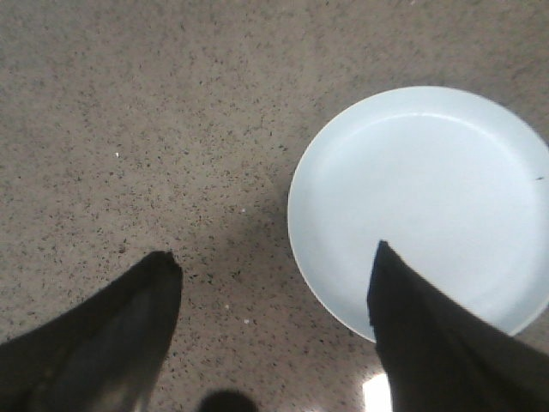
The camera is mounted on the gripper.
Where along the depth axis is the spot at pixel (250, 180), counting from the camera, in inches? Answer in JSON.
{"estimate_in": 12.9}
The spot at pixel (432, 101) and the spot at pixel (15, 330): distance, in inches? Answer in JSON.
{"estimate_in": 13.9}
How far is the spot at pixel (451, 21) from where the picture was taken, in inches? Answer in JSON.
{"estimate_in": 13.5}
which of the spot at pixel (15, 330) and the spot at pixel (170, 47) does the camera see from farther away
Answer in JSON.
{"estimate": "spot at pixel (170, 47)"}
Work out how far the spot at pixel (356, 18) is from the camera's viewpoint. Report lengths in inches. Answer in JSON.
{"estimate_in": 14.0}
